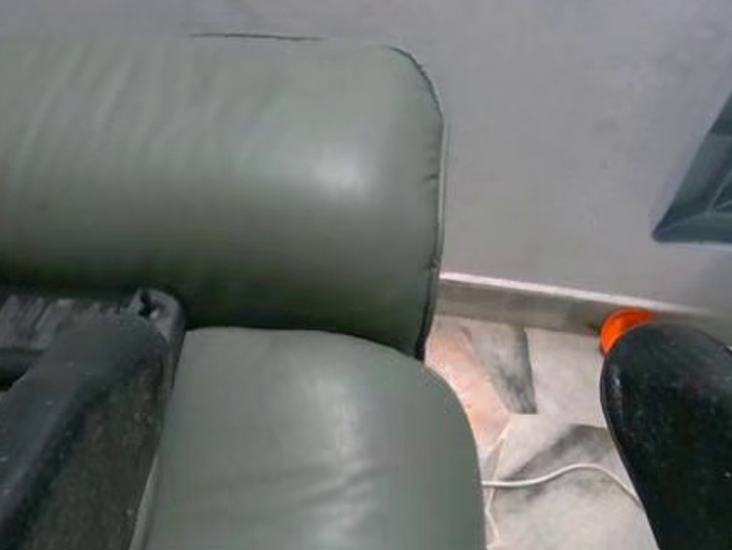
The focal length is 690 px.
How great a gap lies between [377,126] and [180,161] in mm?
142

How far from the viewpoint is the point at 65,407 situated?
0.07 m

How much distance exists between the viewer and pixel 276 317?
0.49m

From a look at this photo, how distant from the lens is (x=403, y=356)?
485mm

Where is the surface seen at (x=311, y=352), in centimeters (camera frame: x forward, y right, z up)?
(47.1, -3.7, -5.3)

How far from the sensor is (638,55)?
0.84 metres

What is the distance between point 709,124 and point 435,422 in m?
0.51

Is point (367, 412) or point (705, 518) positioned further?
point (367, 412)

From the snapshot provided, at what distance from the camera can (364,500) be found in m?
0.41

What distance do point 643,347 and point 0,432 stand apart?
8.1cm

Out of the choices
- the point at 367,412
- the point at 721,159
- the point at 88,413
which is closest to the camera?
the point at 88,413

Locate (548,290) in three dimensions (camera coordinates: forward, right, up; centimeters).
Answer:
(108.3, 28.2, -2.4)

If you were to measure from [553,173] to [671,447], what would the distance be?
35.83 inches

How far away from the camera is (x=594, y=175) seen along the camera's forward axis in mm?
946

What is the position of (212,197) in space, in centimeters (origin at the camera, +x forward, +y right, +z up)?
(47.7, -10.7, 5.4)

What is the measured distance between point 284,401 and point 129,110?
24.2 cm

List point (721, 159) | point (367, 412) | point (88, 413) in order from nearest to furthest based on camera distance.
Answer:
point (88, 413) → point (367, 412) → point (721, 159)

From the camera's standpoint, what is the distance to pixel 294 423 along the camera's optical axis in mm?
437

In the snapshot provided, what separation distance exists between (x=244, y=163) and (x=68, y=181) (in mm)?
127

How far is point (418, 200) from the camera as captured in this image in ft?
1.60

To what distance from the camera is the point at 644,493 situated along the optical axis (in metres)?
0.09

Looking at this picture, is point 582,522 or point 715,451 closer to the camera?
point 715,451

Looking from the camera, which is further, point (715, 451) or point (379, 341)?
point (379, 341)
